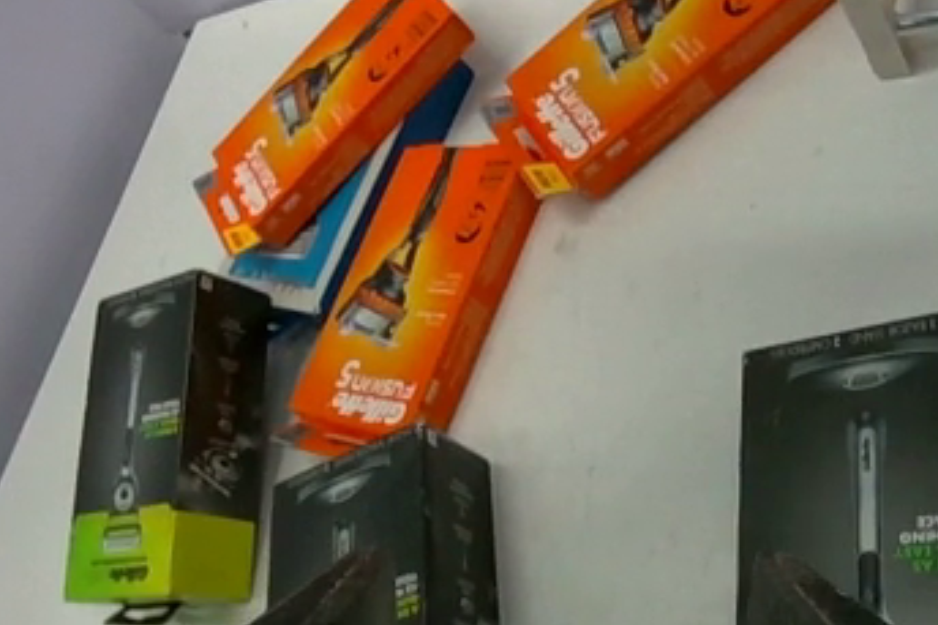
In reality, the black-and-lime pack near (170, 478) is 10.7 cm wide.
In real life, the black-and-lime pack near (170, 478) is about 18.1 cm long.
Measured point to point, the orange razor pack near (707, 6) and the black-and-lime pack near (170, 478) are 37.4 cm apart.
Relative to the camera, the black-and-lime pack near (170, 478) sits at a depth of 57.3 cm.
